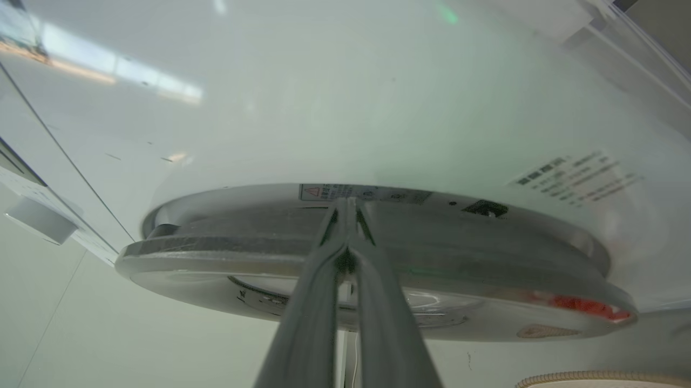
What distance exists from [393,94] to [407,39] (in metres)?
0.019

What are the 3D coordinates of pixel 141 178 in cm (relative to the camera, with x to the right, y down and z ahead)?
(-11.5, -0.9, 15.2)

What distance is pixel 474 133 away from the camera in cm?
10.6

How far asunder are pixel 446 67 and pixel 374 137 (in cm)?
3.7

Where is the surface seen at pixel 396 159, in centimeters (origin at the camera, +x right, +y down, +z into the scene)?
(2.4, -1.5, 12.1)

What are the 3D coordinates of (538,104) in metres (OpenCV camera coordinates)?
(0.067, -0.031, 0.090)

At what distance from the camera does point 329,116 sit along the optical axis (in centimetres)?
10.2

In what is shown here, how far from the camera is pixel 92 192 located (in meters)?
0.176

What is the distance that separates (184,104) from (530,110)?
0.127 m

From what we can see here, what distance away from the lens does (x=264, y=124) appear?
0.108 meters

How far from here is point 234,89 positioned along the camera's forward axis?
0.310 feet

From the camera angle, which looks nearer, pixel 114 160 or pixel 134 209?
pixel 114 160

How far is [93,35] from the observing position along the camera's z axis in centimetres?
8.0

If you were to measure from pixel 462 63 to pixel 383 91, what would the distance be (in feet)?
0.085

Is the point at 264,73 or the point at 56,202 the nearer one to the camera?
the point at 264,73

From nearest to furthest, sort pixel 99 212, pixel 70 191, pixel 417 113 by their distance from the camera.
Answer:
pixel 417 113, pixel 70 191, pixel 99 212

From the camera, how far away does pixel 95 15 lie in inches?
2.95

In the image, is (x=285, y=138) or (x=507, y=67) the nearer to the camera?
(x=507, y=67)

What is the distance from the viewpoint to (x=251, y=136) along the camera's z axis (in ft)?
0.374

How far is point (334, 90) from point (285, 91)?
0.057ft

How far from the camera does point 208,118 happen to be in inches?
4.23

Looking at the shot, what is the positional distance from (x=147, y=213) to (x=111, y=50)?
13.8cm

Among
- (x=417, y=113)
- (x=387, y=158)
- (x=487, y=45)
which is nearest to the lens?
(x=487, y=45)
